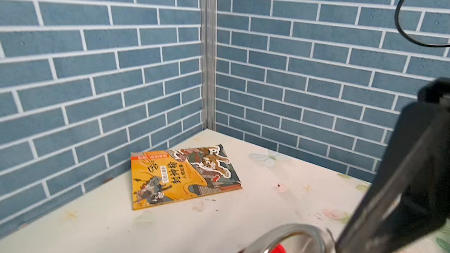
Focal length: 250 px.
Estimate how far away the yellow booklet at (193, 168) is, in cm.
56.1
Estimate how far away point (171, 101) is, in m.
0.73
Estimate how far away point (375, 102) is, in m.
0.62
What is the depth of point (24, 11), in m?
0.40
